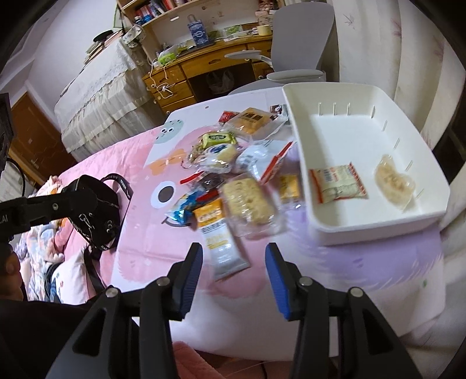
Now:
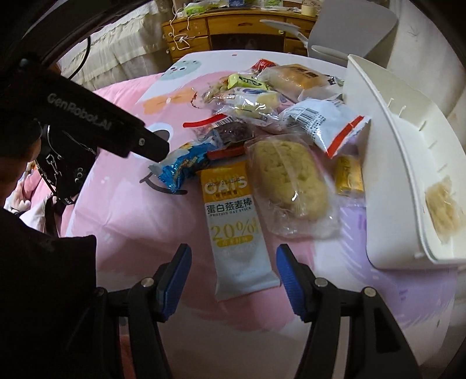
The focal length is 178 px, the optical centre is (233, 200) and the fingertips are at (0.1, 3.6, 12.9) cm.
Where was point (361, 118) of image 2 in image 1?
[290, 144]
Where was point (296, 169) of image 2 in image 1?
[245, 196]
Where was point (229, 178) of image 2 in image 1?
[211, 211]
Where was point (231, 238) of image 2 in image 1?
[216, 243]
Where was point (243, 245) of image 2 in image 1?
[223, 246]
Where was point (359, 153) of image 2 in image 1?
[299, 167]
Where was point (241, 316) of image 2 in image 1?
[229, 290]
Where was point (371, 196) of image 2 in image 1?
[305, 197]
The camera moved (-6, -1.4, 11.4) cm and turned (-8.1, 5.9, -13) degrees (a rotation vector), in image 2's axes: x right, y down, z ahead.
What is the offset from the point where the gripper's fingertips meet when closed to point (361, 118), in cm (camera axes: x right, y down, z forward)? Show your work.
In image 1: (290, 144)
Lens distortion: too large to triangulate
Depth by eye ≈ 14.7 cm
Right of the camera ≈ 14.5 cm
Down from the camera ≈ -9.4 cm
Offset = (right, down, depth) - fingertips = (14.5, -9.4, 14.7) - (0.1, 3.6, 12.9) = (14.4, -13.0, 1.8) cm
If I closed now, would that point be between the fingertips? no
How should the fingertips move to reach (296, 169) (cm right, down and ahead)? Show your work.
In image 1: (245, 196)
Lens distortion: small
Without the rotation = (245, 196) rotated by (8.1, -5.9, 13) degrees = (230, 172)
Disparity in x = 230 - 296 = -66 px
Pixels from centre = 230 - 233 = -3 px
Depth = (focal length × move right - pixels from centre × move ahead) / disparity = (178 × (-6) - (-3) × 11.4) / (-66) = (-1068 - (-34.2)) / (-66) = -1033.8 / (-66) = 15.7 cm
Right of the camera ≈ 5.9 cm
Down from the camera ≈ -2.9 cm
Offset = (right, down, depth) - fingertips = (5.9, -2.9, 15.7) - (0.1, 3.6, 12.9) = (5.8, -6.5, 2.8) cm
If I closed now, would that point be between the fingertips? no
